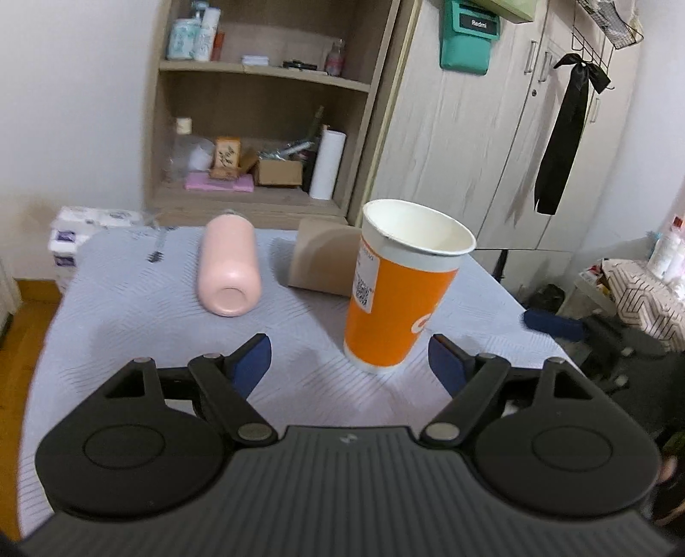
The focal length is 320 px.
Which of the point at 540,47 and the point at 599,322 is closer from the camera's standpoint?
the point at 599,322

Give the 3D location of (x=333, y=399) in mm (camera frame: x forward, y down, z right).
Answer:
(237, 107, -10)

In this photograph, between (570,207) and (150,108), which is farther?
(570,207)

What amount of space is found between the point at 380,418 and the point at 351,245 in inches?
6.61

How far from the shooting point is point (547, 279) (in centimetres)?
122.7

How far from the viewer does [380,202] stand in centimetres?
24.5

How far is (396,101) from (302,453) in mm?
678

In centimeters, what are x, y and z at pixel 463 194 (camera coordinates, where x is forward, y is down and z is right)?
(79.0, -18.3, 30.8)

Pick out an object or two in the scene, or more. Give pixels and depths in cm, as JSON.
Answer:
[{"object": "pink cup", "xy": [229, 270], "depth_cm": 26.2}, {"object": "tan cup", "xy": [323, 266], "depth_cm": 31.7}, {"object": "grey-clothed table", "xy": [128, 309], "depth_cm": 24.7}, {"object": "orange paper cup", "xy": [400, 296], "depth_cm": 21.6}]

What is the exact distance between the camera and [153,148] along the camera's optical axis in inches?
22.58

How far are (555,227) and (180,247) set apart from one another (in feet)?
4.028

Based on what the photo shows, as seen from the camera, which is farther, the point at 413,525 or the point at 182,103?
the point at 182,103

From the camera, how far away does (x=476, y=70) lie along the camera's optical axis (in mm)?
581

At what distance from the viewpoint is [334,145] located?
0.742m

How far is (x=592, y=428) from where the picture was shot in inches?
1.89

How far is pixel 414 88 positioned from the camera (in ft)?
1.958

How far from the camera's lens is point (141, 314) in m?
0.249

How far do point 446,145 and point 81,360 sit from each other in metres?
0.772
